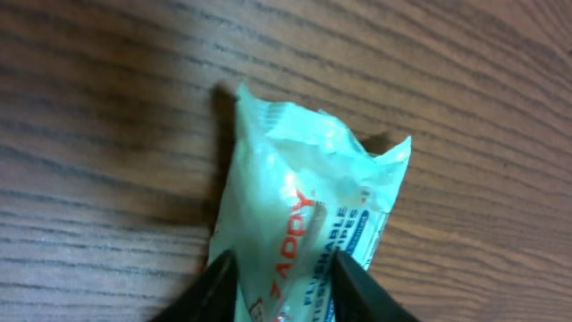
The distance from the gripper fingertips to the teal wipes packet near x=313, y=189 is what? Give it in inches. Estimated at 1.2in.
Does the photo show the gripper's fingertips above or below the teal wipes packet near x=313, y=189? The gripper's fingertips appear below the teal wipes packet near x=313, y=189 in the photo.
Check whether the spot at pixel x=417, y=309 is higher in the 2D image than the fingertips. No.
